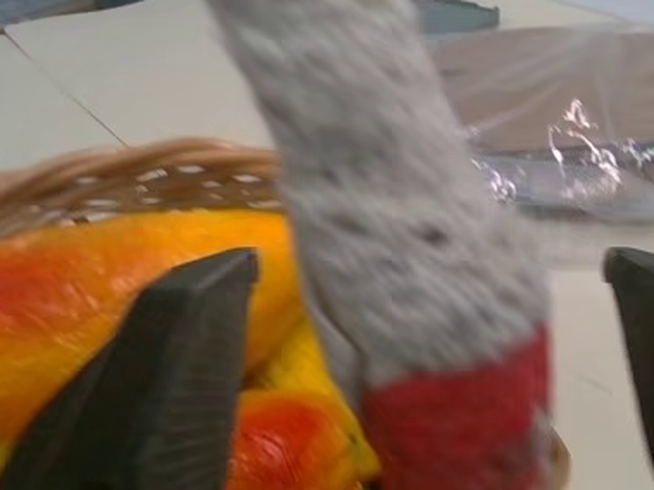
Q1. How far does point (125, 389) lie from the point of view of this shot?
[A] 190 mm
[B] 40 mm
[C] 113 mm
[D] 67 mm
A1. D

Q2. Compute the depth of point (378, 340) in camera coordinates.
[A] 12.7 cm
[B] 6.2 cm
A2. B

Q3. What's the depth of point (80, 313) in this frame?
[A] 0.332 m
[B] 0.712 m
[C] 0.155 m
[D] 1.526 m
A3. C

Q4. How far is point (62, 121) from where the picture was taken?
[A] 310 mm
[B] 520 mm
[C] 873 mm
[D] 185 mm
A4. B

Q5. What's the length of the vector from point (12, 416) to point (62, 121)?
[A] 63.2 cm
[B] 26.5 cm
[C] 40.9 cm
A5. C

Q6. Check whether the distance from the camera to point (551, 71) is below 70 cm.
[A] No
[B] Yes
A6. B

